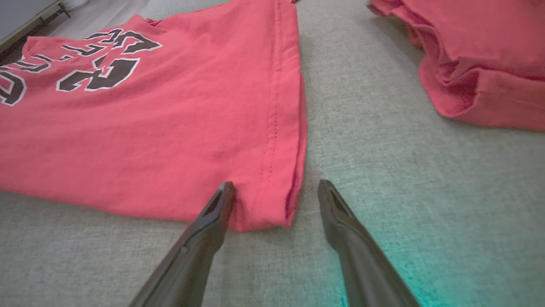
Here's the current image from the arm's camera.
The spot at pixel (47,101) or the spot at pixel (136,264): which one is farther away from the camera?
spot at pixel (47,101)
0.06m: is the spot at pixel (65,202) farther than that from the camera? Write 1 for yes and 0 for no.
1
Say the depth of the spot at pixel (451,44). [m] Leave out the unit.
0.099
